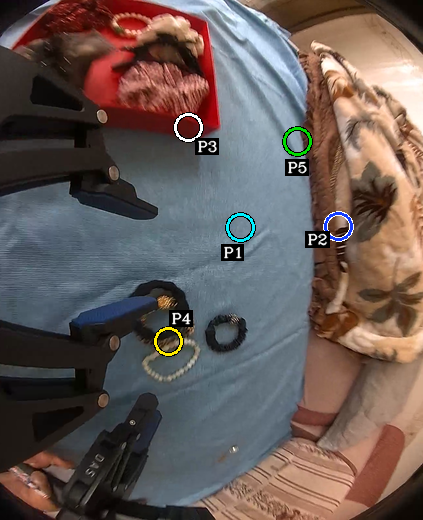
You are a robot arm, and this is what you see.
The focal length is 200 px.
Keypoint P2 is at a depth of 314mm.
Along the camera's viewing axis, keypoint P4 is 181mm out.
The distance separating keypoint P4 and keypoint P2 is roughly 346mm.
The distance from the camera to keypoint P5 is 310mm.
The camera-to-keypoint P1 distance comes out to 231mm.
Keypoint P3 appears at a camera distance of 158mm.
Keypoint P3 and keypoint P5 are 268mm apart.
